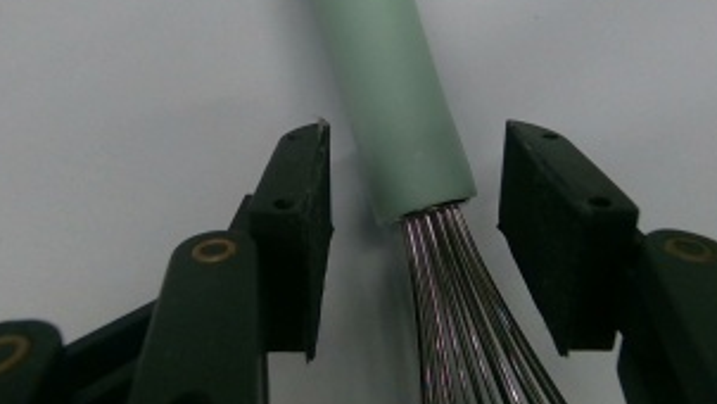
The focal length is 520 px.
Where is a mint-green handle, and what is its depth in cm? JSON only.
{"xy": [416, 167], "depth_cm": 9.0}
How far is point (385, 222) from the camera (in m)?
0.093
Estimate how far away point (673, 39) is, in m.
0.144
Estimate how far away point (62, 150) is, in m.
0.131
